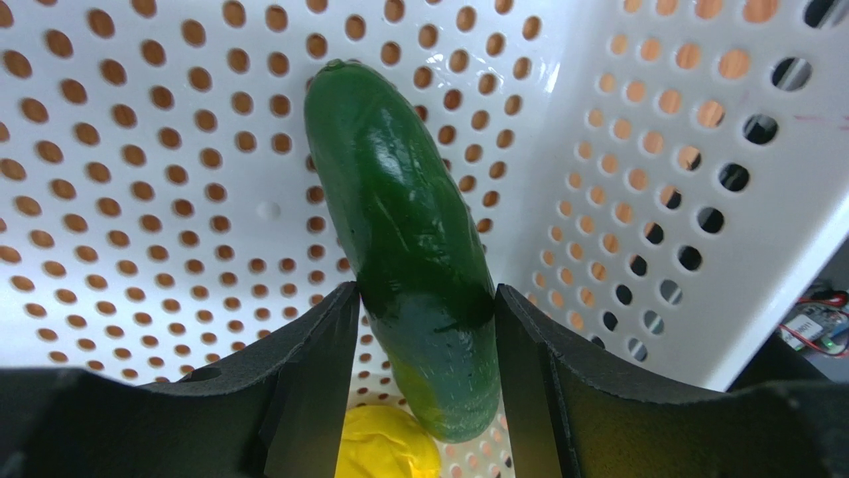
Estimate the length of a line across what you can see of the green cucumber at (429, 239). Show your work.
Actual span ≈ 3.9 cm
Edges: (353, 268), (474, 223)
Span in pixels = √((474 - 353)² + (268 - 223)²) = 129 px
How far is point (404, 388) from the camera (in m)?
0.164
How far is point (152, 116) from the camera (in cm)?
12.4
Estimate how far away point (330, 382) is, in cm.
9.9
